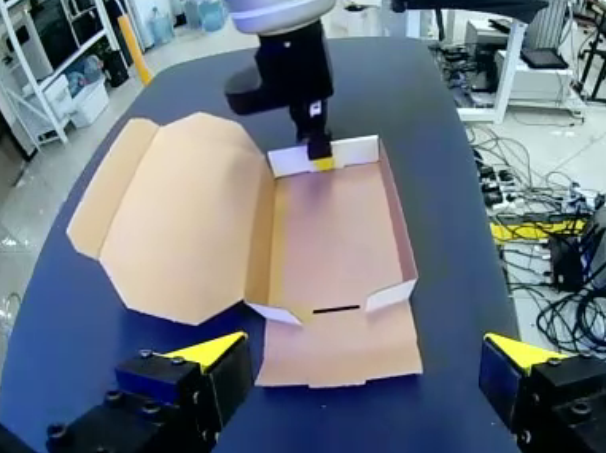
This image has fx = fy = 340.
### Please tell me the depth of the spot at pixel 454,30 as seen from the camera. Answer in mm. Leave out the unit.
1967

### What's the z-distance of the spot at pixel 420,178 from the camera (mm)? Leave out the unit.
386

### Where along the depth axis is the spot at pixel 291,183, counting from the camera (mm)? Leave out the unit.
417

